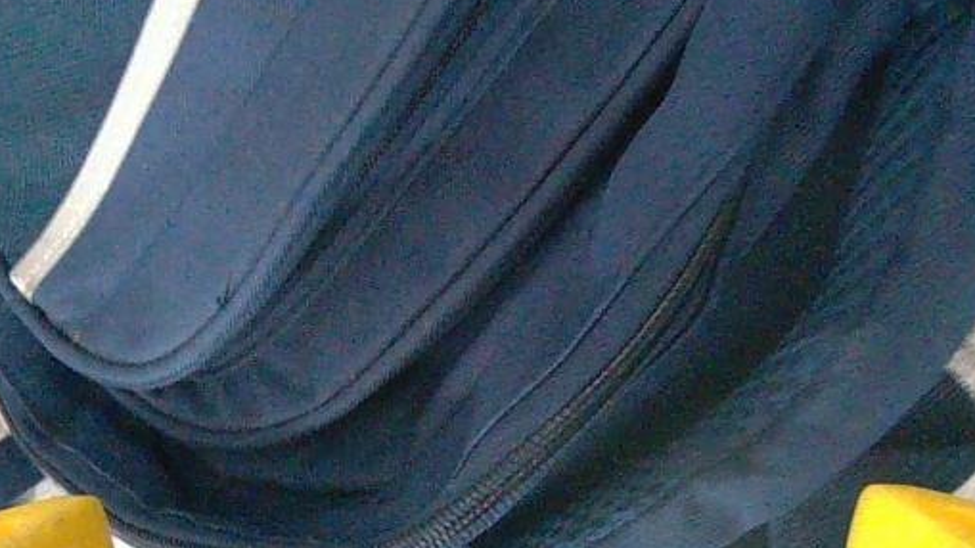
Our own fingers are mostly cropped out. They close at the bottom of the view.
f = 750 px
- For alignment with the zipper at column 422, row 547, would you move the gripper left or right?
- Easy: left.
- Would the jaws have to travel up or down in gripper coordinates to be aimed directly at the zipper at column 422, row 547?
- Move the gripper down.
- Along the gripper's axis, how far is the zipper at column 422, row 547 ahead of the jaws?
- 32 millimetres.
